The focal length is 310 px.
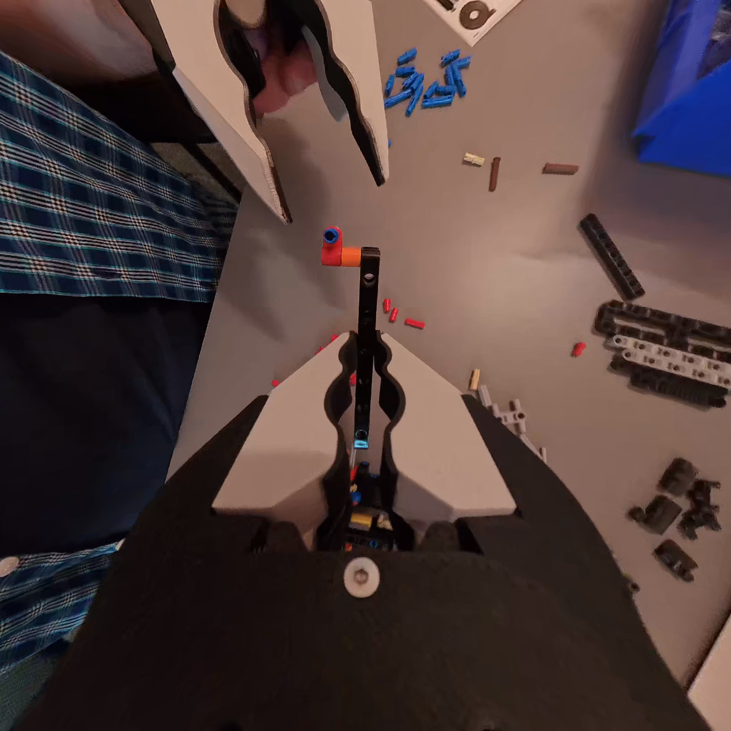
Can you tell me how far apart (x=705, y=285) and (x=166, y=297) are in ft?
1.311

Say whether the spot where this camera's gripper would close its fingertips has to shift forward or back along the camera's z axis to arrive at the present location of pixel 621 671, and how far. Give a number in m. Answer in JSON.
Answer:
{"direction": "back", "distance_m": 0.112}

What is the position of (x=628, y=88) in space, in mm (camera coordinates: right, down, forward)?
(201, -212, 234)

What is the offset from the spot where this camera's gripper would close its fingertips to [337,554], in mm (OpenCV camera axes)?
(-5, 47, -100)

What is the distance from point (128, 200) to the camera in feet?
0.694

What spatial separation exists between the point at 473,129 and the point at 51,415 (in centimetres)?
35.6

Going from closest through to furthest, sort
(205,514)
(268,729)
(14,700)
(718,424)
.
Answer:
(268,729), (205,514), (718,424), (14,700)

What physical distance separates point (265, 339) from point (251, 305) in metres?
0.032

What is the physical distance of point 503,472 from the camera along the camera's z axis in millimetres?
72

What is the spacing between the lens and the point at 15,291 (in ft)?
0.518

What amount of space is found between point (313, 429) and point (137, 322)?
0.209 meters

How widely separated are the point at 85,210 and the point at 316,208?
0.155 meters

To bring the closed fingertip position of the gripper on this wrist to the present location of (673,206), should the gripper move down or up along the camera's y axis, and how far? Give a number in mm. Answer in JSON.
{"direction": "up", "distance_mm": 103}

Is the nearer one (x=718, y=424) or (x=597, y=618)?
(x=597, y=618)

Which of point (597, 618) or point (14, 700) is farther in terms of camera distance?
point (14, 700)

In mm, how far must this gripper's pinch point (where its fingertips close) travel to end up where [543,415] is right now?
166

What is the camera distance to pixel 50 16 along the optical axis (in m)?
0.199

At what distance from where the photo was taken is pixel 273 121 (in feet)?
0.889

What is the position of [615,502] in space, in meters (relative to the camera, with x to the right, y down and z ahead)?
(0.183, 0.101, 0.225)

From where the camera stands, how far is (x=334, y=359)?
0.111 metres

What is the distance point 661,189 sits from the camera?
0.229m

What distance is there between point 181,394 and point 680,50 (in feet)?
1.351

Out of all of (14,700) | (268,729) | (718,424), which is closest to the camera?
(268,729)

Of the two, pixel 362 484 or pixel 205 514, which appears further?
pixel 362 484

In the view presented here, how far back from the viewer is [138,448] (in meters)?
0.233

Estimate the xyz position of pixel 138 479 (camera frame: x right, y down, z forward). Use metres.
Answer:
(-0.180, 0.090, 0.244)

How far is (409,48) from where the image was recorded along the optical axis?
0.258m
